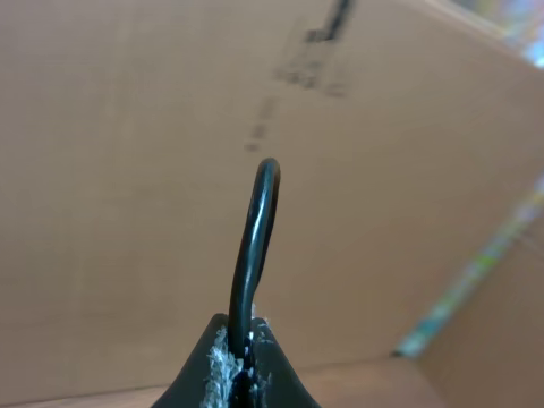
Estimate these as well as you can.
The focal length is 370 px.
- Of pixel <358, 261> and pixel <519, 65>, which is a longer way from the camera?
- Pixel <358, 261>.
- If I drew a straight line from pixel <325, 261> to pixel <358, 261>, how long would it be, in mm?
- 77mm.
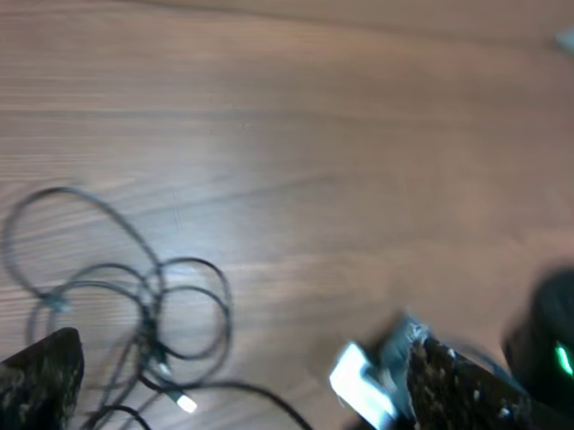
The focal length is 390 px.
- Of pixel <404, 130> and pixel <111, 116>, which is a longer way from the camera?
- Pixel <404, 130>.
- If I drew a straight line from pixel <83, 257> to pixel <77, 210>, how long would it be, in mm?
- 57mm.
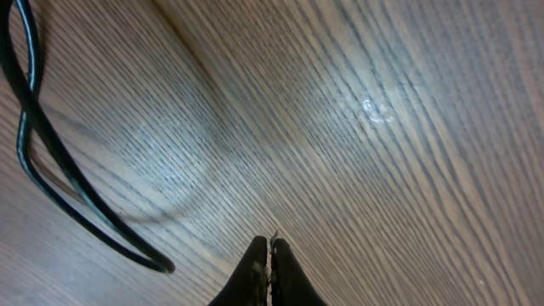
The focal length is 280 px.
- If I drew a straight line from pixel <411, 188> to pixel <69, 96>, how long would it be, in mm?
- 200mm.
